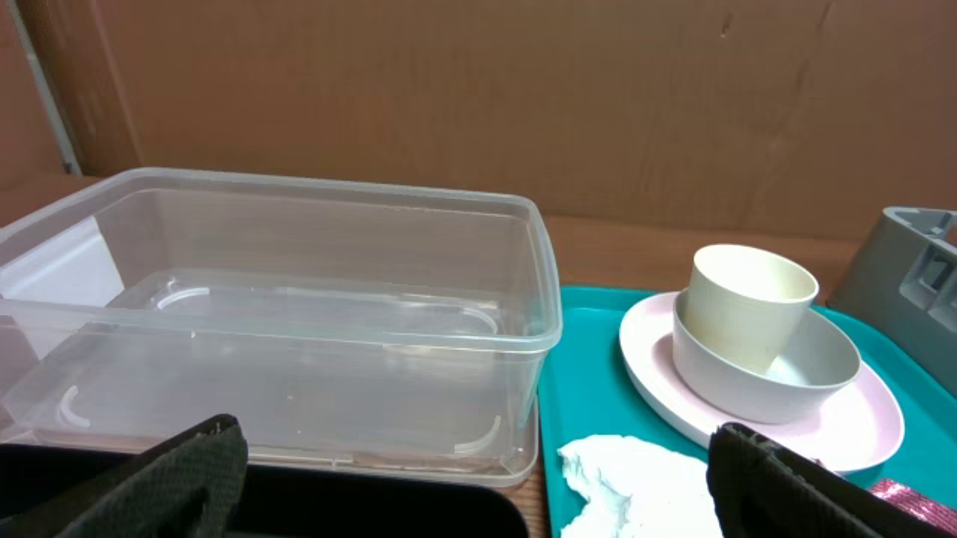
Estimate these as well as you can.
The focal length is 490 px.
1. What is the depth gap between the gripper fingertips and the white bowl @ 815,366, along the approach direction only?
~20.4 centimetres
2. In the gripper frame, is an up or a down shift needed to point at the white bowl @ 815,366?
down
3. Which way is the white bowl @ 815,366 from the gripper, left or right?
right
